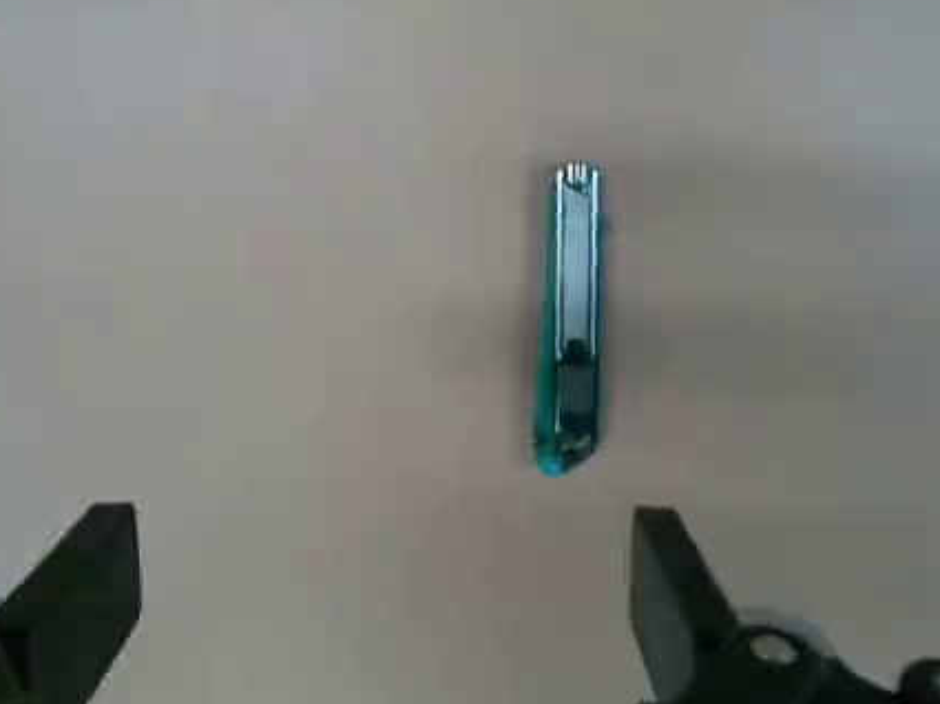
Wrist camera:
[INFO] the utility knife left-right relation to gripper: right
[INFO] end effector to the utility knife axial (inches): 11.8
